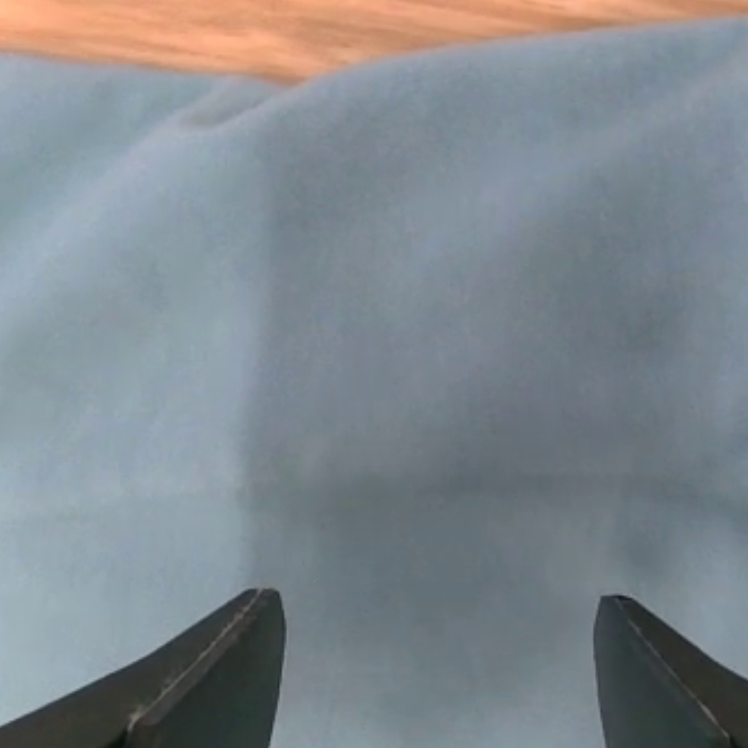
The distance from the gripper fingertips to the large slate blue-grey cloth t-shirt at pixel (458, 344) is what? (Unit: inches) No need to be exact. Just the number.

2

